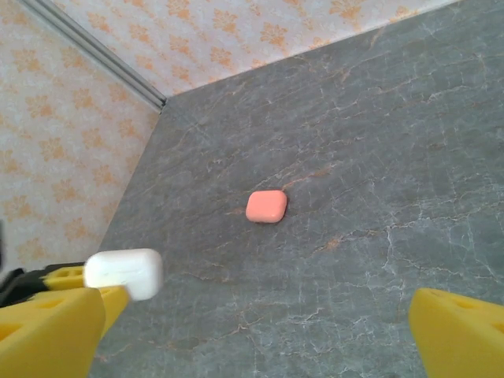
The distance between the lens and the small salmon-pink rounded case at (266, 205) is 41.0 centimeters.
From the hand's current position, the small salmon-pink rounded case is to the right.
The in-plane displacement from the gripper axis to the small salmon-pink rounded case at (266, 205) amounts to 1.5 centimeters right and 12.9 centimeters down.
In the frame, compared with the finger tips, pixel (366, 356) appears lower.
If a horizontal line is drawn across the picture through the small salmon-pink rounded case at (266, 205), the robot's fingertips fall below it.
